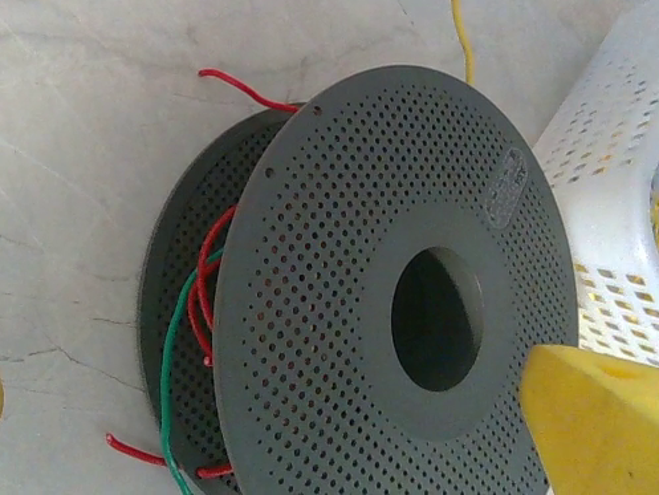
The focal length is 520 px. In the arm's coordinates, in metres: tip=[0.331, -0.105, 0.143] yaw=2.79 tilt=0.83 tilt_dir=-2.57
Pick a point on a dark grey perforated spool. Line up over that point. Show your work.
Dark grey perforated spool: pixel (397, 272)
Spot straight below the gripper: (75, 320)
Error right in the picture ≈ 0.094 m
Error up in the picture ≈ 0.017 m
Picture right, in the arm's axes = (cos(yaw), sin(yaw)) = (cos(2.79), sin(2.79)) = (-0.939, 0.344)
Picture up, in the arm's axes = (-sin(yaw), cos(yaw)) = (-0.344, -0.939)
Move = error right · picture right + error up · picture up = 0.094 · (-0.939, 0.344) + 0.017 · (-0.344, -0.939) = (-0.094, 0.016) m
New position = tip + move = (0.331, -0.105) + (-0.094, 0.016) = (0.237, -0.089) m
Length of the move = √((-0.094)² + 0.016²) = 0.095 m
Already lined up (within 0.02 m)? 0.095 ≥ 0.02, so no
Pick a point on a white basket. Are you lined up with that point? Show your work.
White basket: pixel (599, 149)
Spot straight below the gripper: (75, 320)
Error right in the picture ≈ 0.243 m
Error up in the picture ≈ 0.080 m
Picture right, in the arm's axes = (cos(yaw), sin(yaw)) = (cos(2.79), sin(2.79)) = (-0.939, 0.344)
Picture up, in the arm's axes = (-sin(yaw), cos(yaw)) = (-0.344, -0.939)
Move = error right · picture right + error up · picture up = 0.243 · (-0.939, 0.344) + 0.080 · (-0.344, -0.939) = (-0.256, 0.008) m
New position = tip + move = (0.331, -0.105) + (-0.256, 0.008) = (0.075, -0.097) m
Length of the move = √((-0.256)² + 0.008²) = 0.256 m
Lined up (within 0.02 m)? 0.256 ≥ 0.02, so no
